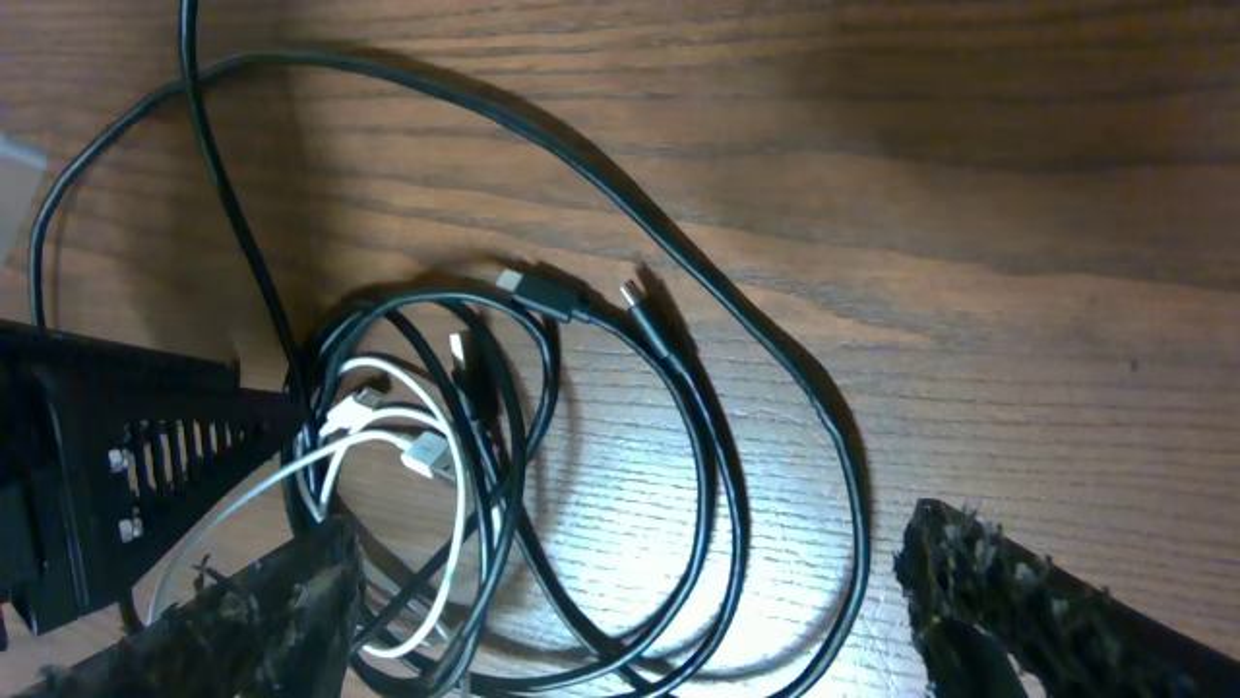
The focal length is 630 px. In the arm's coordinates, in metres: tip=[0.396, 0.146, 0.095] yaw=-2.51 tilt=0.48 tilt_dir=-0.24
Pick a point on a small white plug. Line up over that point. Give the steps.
Small white plug: pixel (351, 410)
Spot straight below the gripper: (722, 440)
Error right in the picture ~ -0.140 m
Error up in the picture ~ 0.000 m
Picture right, in the arm's axes = (cos(yaw), sin(yaw)) = (cos(-2.51), sin(-2.51)) = (-0.807, -0.590)
Picture up, in the arm's axes = (-sin(yaw), cos(yaw)) = (0.590, -0.807)
Move = error right * picture right + error up * picture up = -0.140 * (-0.807, -0.590) + 0.000 * (0.590, -0.807) = (0.113, 0.083) m
Goal = tip + move = (0.396, 0.146) + (0.113, 0.083) = (0.509, 0.229) m
Length of the move = sqrt(0.113**2 + 0.083**2) = 0.140 m
Lined up to begin with (within 0.02 m)? 0.140 >= 0.02, so no
